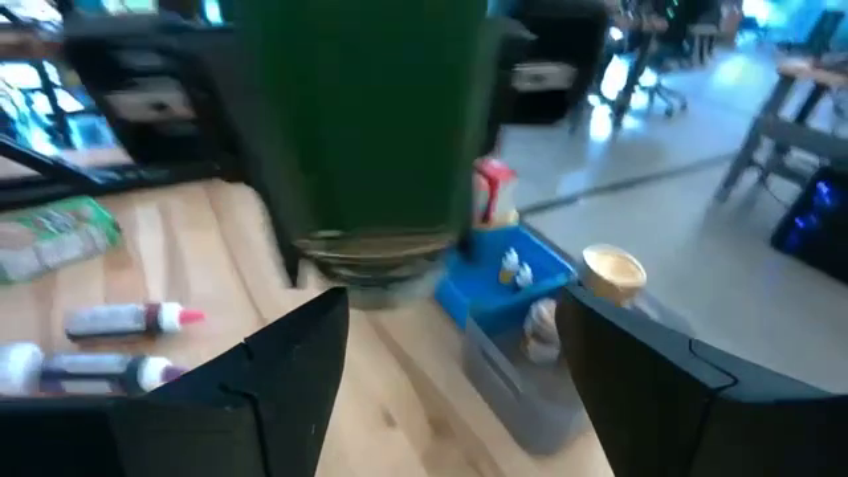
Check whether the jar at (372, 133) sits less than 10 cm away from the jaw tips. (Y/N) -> Y
